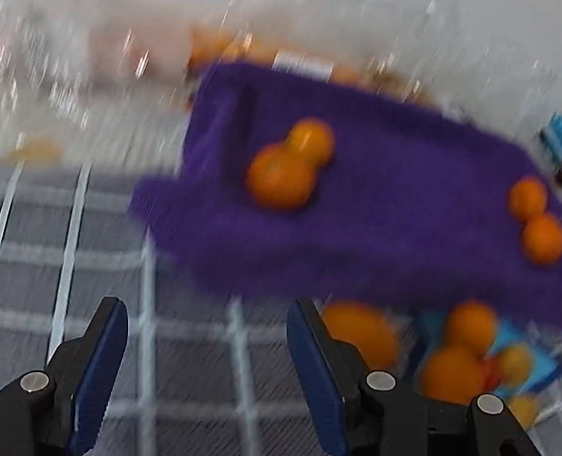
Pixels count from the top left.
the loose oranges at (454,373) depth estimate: 0.17 metres
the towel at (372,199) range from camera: 0.27 metres
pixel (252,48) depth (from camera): 0.35 metres
